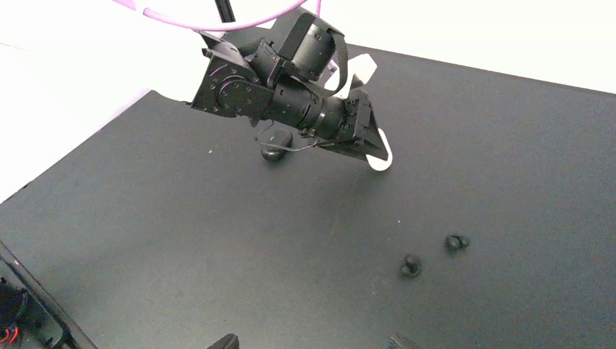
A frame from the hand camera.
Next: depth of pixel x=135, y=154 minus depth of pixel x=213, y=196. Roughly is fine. 0.09 meters.
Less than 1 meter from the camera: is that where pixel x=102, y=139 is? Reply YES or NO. YES.
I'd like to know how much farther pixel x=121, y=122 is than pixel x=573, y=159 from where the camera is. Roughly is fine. 0.22 meters.
